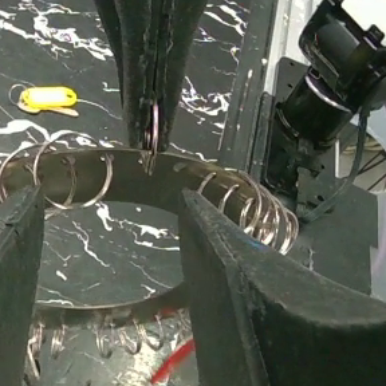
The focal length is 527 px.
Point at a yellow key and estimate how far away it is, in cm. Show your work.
Pixel: (49, 97)
Edges: (19, 98), (78, 101)
Span in the image = √((78 - 19)² + (101 - 98)²) = 59 px
True span ≈ 5.2 cm
Depth = focal length · true span / span in the image = 527 · 5.2 / 59 = 46.4 cm
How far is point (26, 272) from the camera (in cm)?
11.7
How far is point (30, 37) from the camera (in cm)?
51.7
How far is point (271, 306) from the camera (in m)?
0.068
